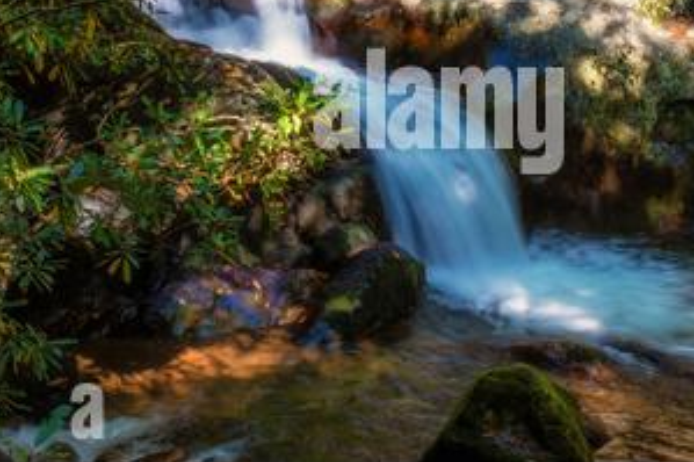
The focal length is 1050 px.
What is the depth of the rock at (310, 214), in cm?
728.1
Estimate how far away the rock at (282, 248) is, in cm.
709.8
